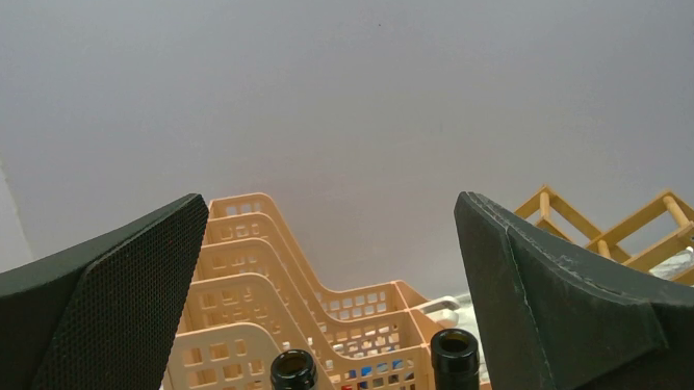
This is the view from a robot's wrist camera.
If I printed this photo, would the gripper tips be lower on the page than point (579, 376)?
No.
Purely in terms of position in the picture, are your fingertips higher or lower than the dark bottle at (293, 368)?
Higher.
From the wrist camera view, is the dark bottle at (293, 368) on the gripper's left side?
Yes.
